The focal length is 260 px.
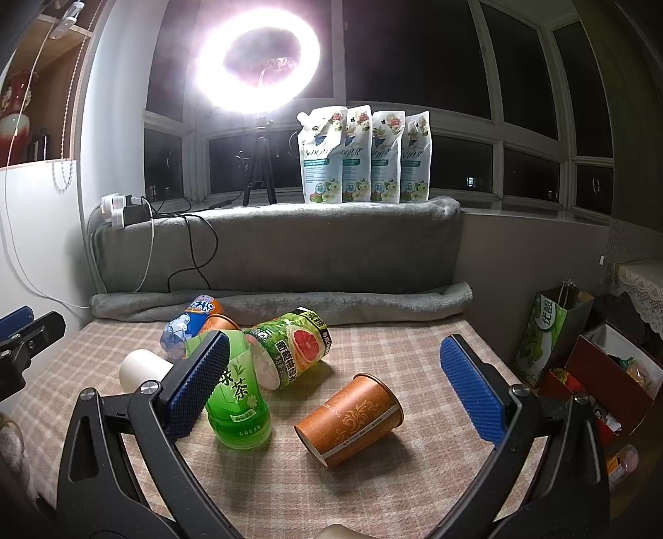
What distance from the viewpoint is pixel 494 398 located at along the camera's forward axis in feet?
0.20

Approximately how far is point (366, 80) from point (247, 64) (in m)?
0.80

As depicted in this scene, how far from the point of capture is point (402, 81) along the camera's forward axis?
3.302ft

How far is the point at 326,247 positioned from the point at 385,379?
242mm

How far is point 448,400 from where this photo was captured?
0.26 meters

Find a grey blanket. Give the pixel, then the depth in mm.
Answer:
[282, 249], 444 mm

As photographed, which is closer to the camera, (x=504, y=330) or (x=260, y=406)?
(x=260, y=406)

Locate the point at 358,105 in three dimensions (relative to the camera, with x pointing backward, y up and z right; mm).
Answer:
(-1049, 753, 123)

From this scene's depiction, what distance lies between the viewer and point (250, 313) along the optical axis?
1.399 ft

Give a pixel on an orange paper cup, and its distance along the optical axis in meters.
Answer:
(348, 419), 0.185 meters

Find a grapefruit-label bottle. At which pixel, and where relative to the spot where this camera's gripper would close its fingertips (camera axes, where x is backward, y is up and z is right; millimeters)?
[294,348], offset (-149, -62, -44)

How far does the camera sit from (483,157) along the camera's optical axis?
3.749ft

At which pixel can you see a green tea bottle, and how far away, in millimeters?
(238, 402), 187 millimeters

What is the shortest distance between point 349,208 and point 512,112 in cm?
141.6

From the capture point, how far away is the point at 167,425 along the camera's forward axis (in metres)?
0.05

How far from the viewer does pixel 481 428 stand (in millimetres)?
63

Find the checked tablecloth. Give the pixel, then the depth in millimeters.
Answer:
(414, 353), 351 millimeters

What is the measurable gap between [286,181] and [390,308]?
0.94 meters

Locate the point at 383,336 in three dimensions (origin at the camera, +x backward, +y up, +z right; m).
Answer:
(-0.399, -0.120, 0.082)

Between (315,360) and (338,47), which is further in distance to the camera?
(338,47)

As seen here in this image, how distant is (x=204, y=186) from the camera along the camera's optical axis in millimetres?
1105

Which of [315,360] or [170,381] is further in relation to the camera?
[315,360]
